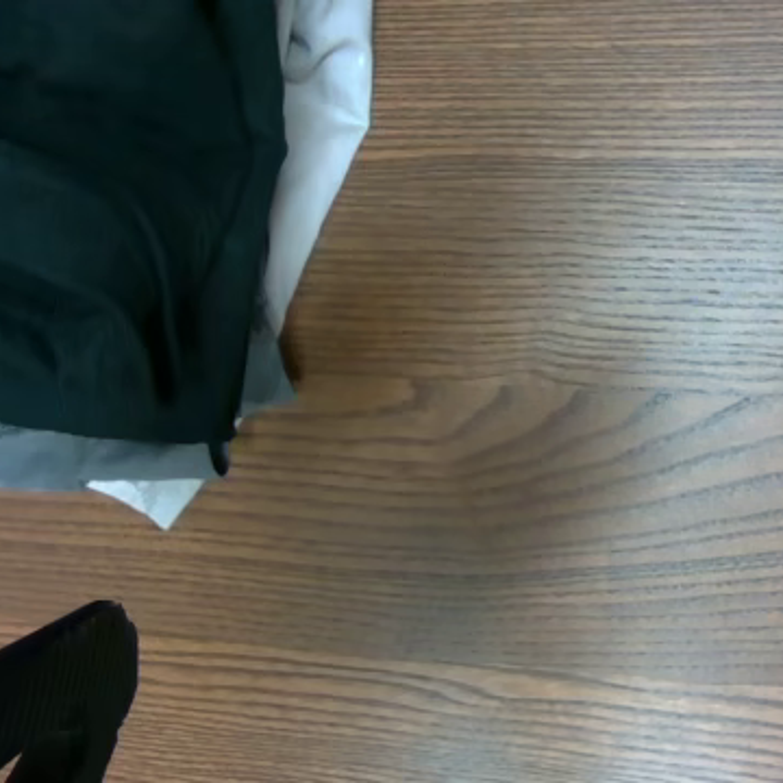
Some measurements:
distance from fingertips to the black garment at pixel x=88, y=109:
7.2 in
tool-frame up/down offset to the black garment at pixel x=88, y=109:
up by 2.3 in
